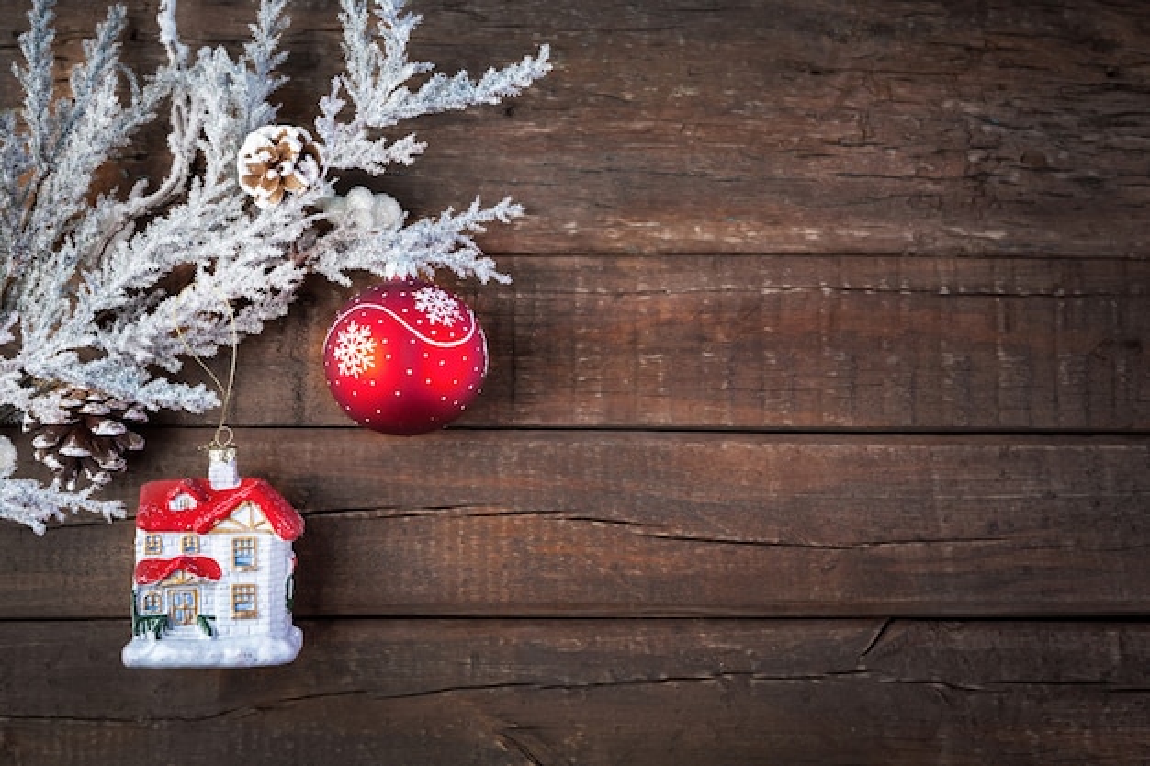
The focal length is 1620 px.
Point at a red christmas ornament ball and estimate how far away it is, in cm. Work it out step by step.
Location: (405, 357)
Edges: (324, 370), (485, 344)
Size in pixels = sqrt((485 - 324)**2 + (370 - 344)**2) = 163 px
True size ~ 7.2 cm
Distance from the camera = focal length * true size / size in pixels = 1620 * 7.2 / 163 = 71.6 cm
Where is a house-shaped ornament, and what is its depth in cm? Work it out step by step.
Location: (214, 572)
Edges: (206, 665), (225, 449)
Size in pixels = sqrt((225 - 206)**2 + (665 - 449)**2) = 217 px
True size ~ 9.8 cm
Distance from the camera = focal length * true size / size in pixels = 1620 * 9.8 / 217 = 73.2 cm
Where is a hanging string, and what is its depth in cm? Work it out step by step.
Location: (225, 388)
Edges: (221, 296), (226, 447)
Size in pixels = sqrt((226 - 221)**2 + (447 - 296)**2) = 151 px
True size ~ 7.3 cm
Distance from the camera = focal length * true size / size in pixels = 1620 * 7.3 / 151 = 78.3 cm
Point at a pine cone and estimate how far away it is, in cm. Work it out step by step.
Location: (87, 438)
Edges: (35, 456), (146, 417)
Size in pixels = sqrt((146 - 35)**2 + (456 - 417)**2) = 118 px
True size ~ 5.4 cm
Distance from the camera = focal length * true size / size in pixels = 1620 * 5.4 / 118 = 74.1 cm
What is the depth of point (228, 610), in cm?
72.9
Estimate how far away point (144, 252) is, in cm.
73.3
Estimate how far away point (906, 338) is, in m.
0.799
